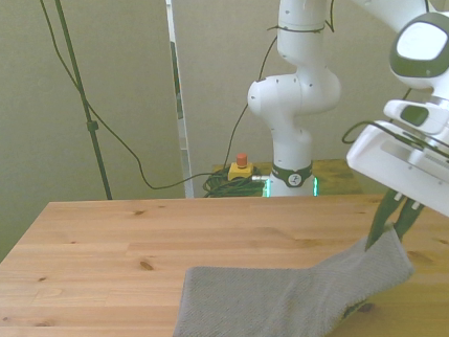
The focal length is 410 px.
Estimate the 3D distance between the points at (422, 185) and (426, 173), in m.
0.017
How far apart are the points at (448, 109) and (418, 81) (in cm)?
7.5
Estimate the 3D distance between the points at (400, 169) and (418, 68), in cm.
12.9
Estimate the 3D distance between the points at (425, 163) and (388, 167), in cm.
4.6
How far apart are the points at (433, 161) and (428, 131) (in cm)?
4.9
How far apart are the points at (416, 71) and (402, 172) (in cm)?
13.0
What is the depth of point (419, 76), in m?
0.532
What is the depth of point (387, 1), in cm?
66.0
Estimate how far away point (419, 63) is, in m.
0.519
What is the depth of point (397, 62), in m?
0.549
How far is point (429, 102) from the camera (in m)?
0.522
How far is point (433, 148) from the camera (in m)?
0.517
